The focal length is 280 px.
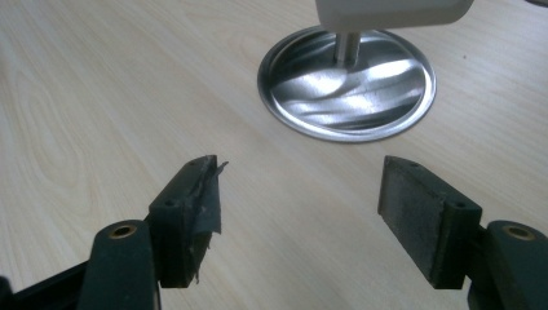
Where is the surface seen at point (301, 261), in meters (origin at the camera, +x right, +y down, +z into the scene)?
(0.016, 0.062, 0.163)

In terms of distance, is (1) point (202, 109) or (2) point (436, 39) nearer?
(1) point (202, 109)

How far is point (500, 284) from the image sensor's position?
54 millimetres

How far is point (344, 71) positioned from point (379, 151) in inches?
3.20

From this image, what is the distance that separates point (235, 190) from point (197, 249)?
11.5 centimetres

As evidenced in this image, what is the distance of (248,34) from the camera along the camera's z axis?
0.29m

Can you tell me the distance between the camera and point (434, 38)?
0.861 feet

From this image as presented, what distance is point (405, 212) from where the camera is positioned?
8.6 centimetres

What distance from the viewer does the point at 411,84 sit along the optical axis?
0.23 meters

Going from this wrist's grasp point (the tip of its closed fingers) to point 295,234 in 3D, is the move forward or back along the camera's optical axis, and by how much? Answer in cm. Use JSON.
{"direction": "forward", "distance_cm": 5.9}

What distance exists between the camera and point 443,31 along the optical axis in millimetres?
267

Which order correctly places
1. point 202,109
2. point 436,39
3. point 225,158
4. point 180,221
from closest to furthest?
1. point 180,221
2. point 225,158
3. point 202,109
4. point 436,39

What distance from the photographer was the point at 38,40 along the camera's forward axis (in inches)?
12.42

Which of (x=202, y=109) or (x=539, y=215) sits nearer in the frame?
(x=539, y=215)

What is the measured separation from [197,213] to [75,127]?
0.722ft

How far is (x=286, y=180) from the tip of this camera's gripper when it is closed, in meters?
0.08

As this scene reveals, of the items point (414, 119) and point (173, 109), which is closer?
point (414, 119)

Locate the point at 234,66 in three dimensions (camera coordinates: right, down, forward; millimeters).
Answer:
(-36, -82, 261)

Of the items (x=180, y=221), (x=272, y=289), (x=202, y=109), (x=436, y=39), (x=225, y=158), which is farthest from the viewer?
(x=436, y=39)

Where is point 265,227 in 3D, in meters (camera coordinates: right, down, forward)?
(-0.005, 0.046, 0.175)

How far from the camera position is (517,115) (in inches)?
8.13

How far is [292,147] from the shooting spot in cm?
20.6

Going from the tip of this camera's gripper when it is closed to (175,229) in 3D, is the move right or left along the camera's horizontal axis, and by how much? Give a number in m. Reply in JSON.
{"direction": "left", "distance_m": 0.033}

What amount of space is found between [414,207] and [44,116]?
29.8 cm

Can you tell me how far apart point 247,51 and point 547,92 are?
0.25 meters

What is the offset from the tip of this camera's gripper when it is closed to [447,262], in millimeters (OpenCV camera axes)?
(35, 21, -42)

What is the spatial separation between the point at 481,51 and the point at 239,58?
21.8 centimetres
